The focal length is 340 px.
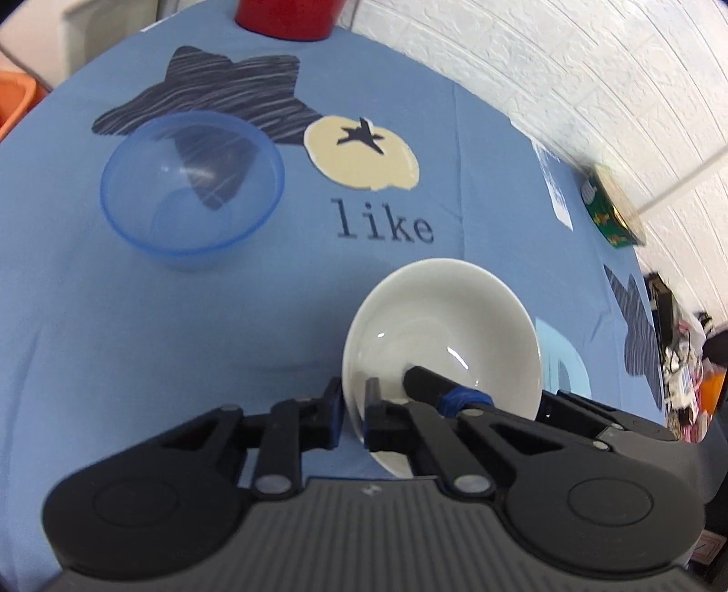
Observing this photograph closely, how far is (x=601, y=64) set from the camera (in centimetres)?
33.0

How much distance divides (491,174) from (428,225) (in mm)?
148

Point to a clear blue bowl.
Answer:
[191, 181]

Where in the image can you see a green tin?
(614, 210)

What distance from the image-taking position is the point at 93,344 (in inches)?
5.09

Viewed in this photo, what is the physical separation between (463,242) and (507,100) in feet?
1.14

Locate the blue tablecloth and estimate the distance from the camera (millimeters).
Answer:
(135,341), 142 millimeters

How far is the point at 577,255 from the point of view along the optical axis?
372mm

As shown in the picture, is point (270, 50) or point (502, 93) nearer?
point (270, 50)

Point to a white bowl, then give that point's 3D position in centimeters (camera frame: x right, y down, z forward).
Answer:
(436, 318), at (3.4, 0.9, 18.6)

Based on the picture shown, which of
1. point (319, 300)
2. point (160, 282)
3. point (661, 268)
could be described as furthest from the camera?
point (661, 268)

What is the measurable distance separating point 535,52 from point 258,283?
1.634ft

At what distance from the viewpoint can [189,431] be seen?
0.08 metres

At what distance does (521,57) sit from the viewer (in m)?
0.37

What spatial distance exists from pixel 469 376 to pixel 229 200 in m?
0.18

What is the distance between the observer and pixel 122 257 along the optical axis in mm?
152

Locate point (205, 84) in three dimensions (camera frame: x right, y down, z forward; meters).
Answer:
(-0.151, -0.193, 0.226)

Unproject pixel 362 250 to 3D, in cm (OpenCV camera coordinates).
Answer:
(-0.9, -3.5, 22.5)

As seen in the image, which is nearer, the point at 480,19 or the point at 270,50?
the point at 270,50

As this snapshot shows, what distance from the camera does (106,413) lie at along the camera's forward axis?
0.12 meters

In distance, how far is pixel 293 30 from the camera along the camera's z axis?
0.972 ft
